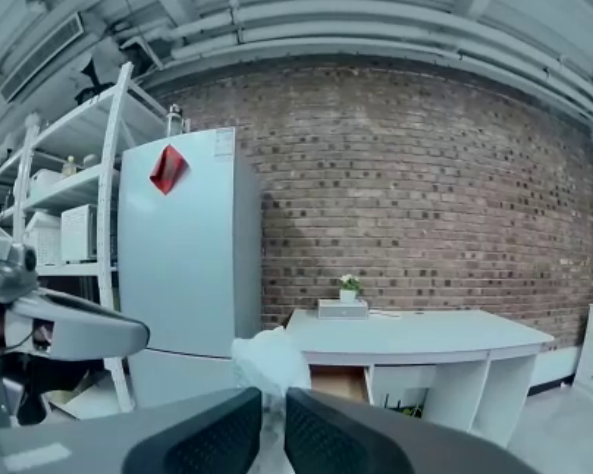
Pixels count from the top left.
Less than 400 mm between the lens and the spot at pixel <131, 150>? No.
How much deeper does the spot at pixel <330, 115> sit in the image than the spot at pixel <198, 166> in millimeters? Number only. 637
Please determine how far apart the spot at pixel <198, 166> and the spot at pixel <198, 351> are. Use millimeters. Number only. 672
